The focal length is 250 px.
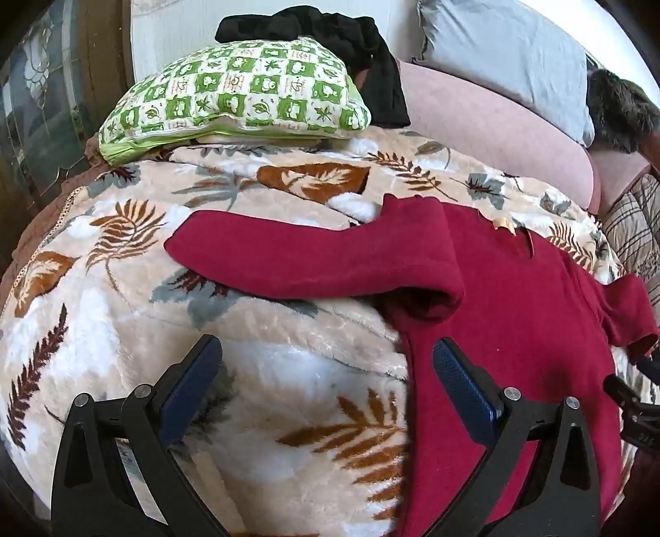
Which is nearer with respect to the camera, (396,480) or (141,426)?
(141,426)

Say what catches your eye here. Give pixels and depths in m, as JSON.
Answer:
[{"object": "green checked pillow", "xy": [239, 95], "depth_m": 0.292}]

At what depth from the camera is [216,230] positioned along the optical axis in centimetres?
23.3

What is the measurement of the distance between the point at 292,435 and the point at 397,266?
138mm

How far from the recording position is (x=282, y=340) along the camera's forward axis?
0.180 meters

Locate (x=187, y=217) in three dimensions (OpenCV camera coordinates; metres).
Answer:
(-0.157, -0.061, 0.253)

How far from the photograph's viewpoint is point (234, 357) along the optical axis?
0.170 m

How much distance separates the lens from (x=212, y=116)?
0.312m

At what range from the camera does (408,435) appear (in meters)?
0.146

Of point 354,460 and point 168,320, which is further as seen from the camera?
point 168,320

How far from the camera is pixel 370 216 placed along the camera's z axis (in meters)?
0.284

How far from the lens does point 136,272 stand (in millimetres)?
203

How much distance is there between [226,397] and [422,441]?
13.8 cm

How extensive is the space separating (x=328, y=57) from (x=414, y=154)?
24.1 centimetres

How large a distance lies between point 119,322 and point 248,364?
127 mm

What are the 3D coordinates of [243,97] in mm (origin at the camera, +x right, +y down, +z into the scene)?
(-123, -255, 296)

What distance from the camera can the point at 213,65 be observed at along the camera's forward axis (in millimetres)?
268

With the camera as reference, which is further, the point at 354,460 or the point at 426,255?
the point at 426,255
